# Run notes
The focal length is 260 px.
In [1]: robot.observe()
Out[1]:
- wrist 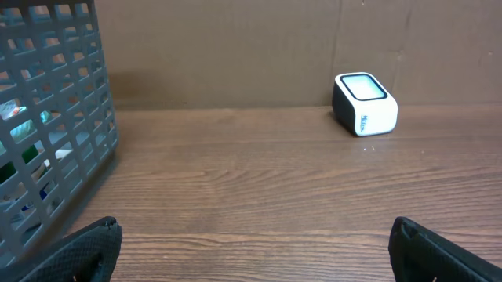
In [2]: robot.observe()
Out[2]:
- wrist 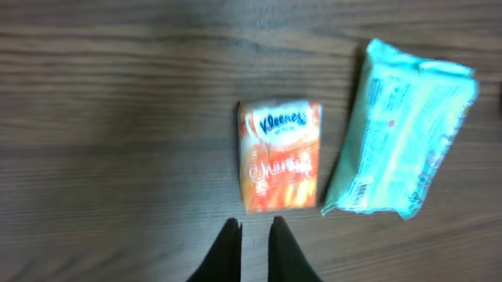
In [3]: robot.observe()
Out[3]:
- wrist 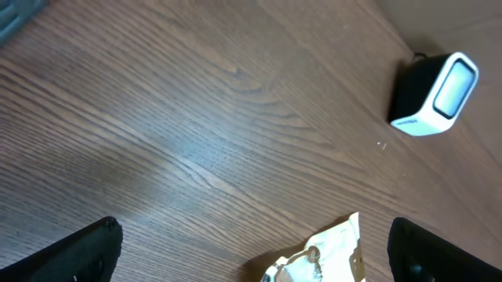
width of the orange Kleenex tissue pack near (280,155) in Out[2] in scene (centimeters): 5.3
